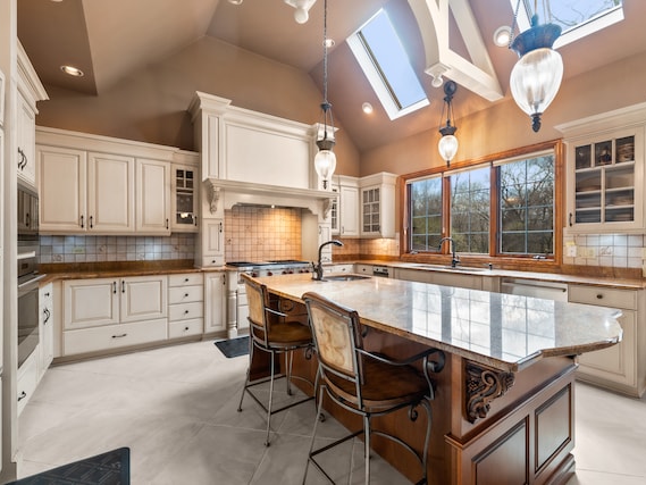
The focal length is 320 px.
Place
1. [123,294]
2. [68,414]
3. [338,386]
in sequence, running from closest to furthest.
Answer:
1. [338,386]
2. [68,414]
3. [123,294]

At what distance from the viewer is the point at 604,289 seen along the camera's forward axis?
2629 mm

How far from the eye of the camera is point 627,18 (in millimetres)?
2831

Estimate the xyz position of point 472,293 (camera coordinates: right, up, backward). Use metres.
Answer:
(1.00, -0.34, -2.12)

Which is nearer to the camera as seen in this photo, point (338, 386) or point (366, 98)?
point (338, 386)

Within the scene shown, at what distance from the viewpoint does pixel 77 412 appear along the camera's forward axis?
7.51ft

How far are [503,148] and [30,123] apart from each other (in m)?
4.81

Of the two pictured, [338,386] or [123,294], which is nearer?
[338,386]

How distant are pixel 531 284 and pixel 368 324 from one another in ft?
8.39

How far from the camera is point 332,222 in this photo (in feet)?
17.7

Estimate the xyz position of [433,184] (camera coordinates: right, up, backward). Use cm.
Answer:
(171, 90, -494)

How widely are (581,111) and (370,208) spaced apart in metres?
3.05

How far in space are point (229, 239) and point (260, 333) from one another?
2.69m

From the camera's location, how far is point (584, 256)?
324 cm

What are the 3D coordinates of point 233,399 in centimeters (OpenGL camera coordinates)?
(-69, -120, -246)

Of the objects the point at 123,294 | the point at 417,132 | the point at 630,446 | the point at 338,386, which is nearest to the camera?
the point at 338,386

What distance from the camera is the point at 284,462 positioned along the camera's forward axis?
5.76 feet

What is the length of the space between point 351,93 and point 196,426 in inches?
202

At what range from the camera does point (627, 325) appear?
2.52m

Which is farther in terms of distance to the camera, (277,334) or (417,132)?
(417,132)

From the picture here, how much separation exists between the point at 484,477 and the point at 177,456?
1602mm

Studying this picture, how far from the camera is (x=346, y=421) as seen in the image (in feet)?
6.67

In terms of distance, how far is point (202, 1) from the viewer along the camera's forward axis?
3.39 m
